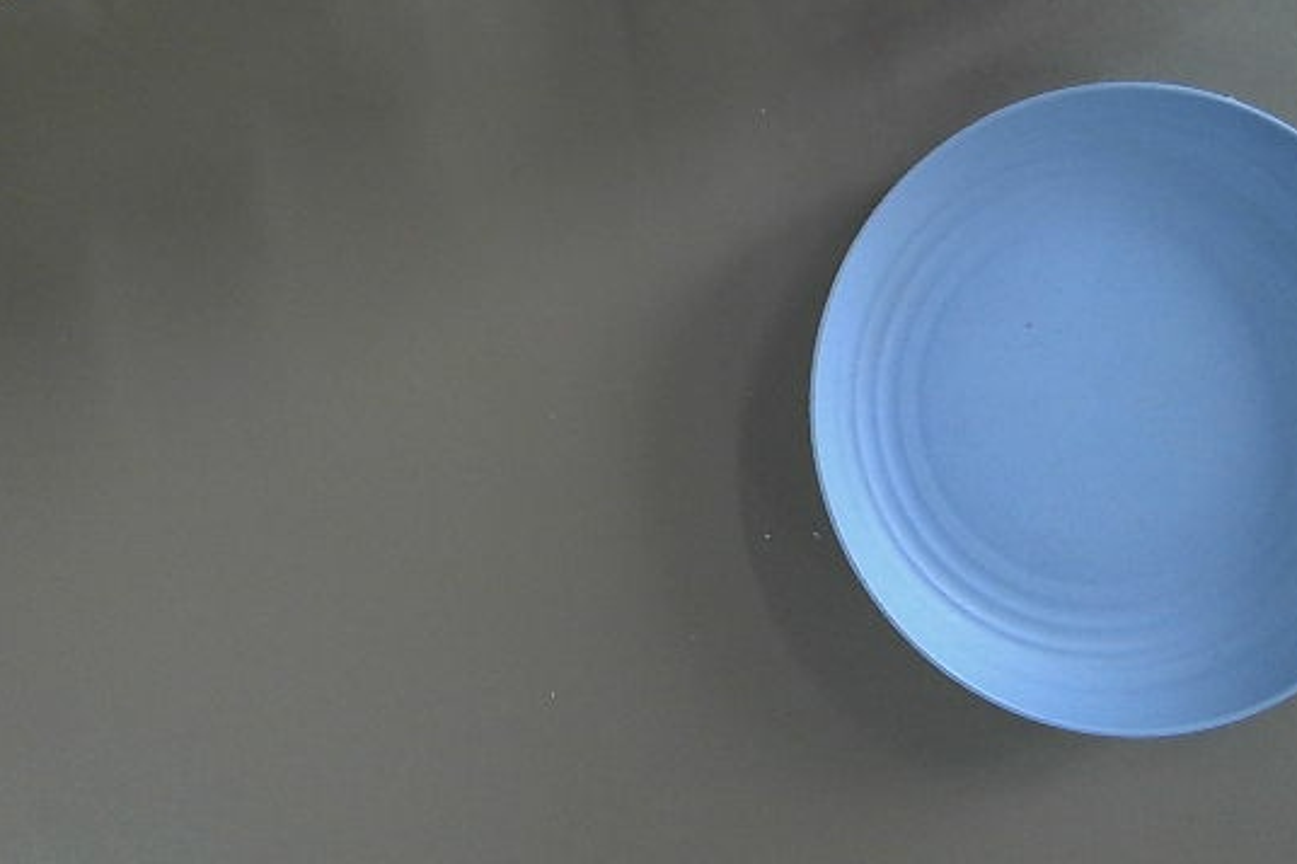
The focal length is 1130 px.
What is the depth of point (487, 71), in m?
0.409
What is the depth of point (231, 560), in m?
0.401
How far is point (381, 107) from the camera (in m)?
0.407
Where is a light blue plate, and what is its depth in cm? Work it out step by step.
Position in the image: (1094, 354)
Edge pixels: (1091, 85), (1091, 732)
Size in the image = 732 - 85 = 647 px
Physical size ≈ 22.6 cm
Depth = focal length * physical size / size in the image = 1130 * 22.6 / 647 = 39.5 cm
